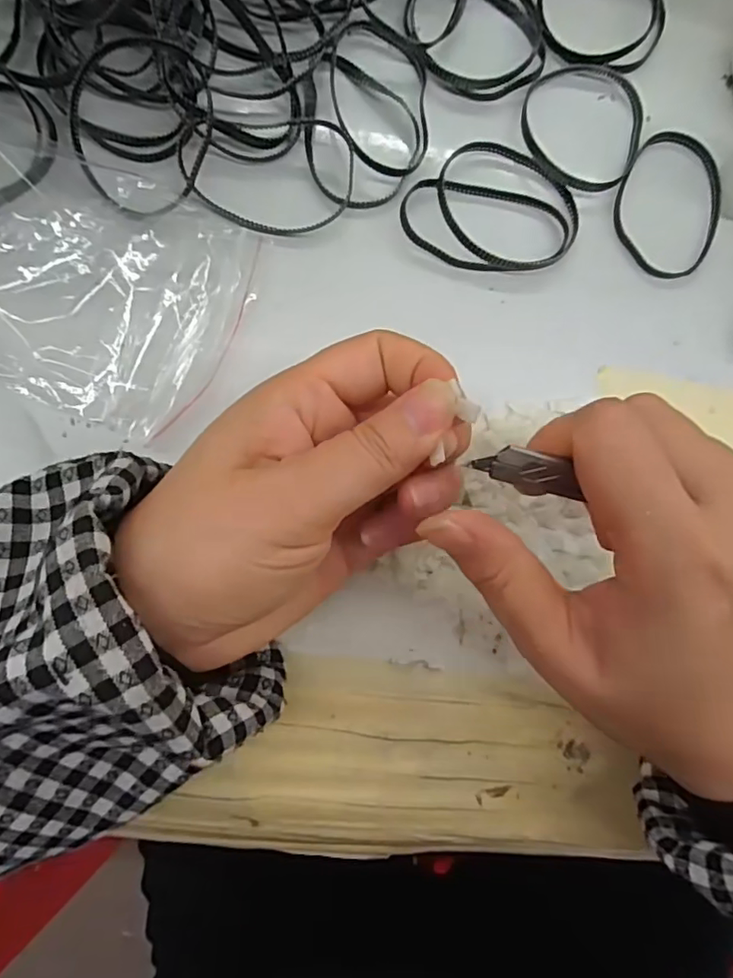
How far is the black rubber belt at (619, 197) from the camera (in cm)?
26.0
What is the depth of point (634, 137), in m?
0.26
